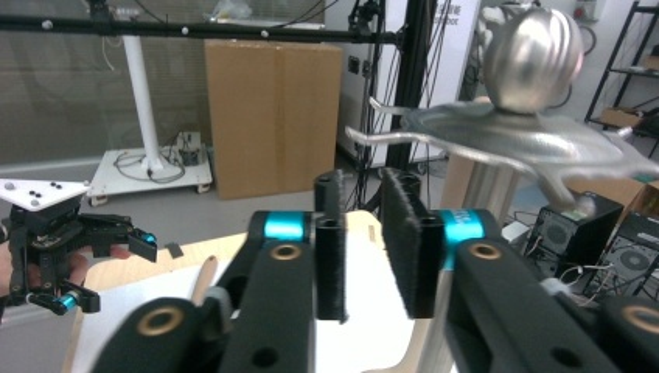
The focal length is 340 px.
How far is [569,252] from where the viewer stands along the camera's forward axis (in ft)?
4.741

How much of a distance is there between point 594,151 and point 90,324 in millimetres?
620

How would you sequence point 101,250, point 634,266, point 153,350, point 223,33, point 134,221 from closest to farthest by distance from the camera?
point 153,350
point 101,250
point 223,33
point 634,266
point 134,221

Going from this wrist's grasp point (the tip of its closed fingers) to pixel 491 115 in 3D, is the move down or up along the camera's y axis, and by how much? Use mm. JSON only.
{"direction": "up", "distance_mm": 33}

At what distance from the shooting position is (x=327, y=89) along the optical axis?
6.415 feet

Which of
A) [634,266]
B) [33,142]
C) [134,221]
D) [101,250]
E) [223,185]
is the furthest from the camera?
[33,142]

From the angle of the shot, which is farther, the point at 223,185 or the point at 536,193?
the point at 536,193

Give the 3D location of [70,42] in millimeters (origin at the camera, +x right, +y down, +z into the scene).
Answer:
(-1602, -883, 2070)

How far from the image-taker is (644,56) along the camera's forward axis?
2464 mm

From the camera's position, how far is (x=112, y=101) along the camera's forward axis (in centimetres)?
228.9

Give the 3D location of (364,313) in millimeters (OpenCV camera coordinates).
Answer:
(55, 205, 541)

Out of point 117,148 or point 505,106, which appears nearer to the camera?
point 505,106

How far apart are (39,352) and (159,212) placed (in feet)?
2.848

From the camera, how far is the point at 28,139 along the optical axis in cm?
219.0

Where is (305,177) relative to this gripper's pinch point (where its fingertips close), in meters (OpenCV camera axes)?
(-0.165, -0.055, 2.044)

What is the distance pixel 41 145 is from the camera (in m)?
2.230

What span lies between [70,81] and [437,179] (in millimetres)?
2569

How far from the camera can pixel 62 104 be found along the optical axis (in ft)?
7.172

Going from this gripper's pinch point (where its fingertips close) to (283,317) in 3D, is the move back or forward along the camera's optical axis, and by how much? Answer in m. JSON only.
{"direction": "back", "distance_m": 0.061}

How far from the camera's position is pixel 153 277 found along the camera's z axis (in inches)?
22.91

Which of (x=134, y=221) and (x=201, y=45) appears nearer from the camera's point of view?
(x=134, y=221)

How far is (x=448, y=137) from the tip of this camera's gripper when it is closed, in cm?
3.9

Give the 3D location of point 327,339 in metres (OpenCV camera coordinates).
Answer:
(-0.004, 0.226, 0.494)

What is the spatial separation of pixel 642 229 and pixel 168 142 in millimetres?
2742

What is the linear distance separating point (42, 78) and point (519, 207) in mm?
3146

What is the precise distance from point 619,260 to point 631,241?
0.092 meters

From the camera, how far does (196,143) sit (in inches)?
89.36
